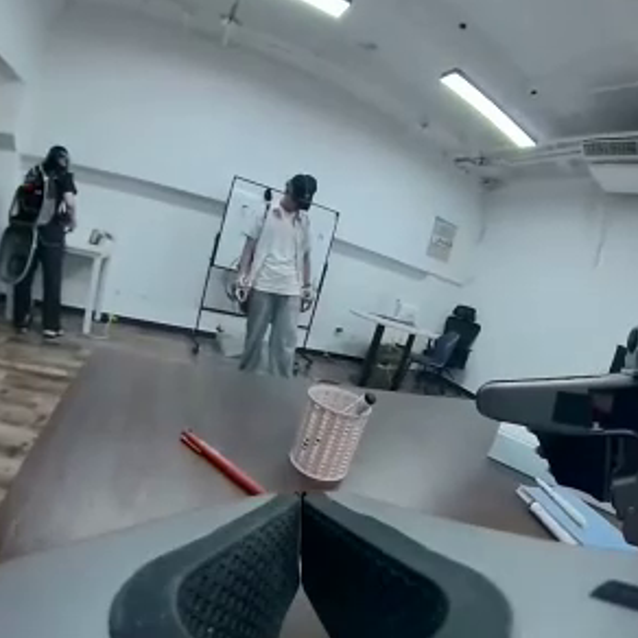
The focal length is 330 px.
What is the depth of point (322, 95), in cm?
317.5
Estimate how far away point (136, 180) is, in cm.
285.8
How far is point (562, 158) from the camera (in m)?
2.702
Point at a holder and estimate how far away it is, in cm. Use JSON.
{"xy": [333, 433], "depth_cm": 38.8}
